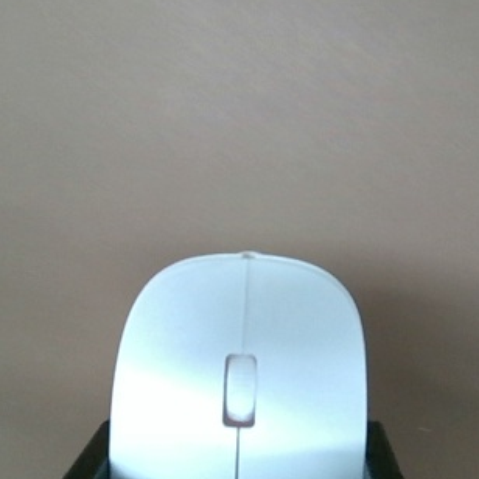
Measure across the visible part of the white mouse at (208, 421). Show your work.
Actual size ~ 5.5 cm
Opposite edges: (111, 421), (366, 421)
Size in pixels = 366 - 111 = 255 px
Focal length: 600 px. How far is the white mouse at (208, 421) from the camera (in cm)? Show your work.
Distance = focal length * actual size / size in pixels = 600 * 5.5 / 255 = 12.9 cm
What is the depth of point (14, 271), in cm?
30.8
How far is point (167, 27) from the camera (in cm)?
28.6
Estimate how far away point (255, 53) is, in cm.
28.5
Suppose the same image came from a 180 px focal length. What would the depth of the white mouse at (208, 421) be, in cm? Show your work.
Distance = focal length * actual size / size in pixels = 180 * 5.5 / 255 = 3.9 cm
